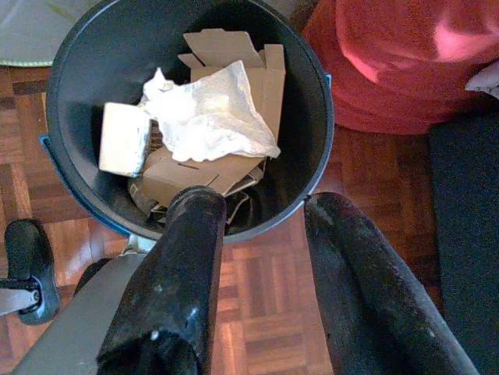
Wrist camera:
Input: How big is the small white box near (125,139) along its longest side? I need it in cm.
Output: 9.1 cm
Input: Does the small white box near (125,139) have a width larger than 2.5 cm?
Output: yes
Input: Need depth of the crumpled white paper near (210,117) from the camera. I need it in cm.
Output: 46.7 cm
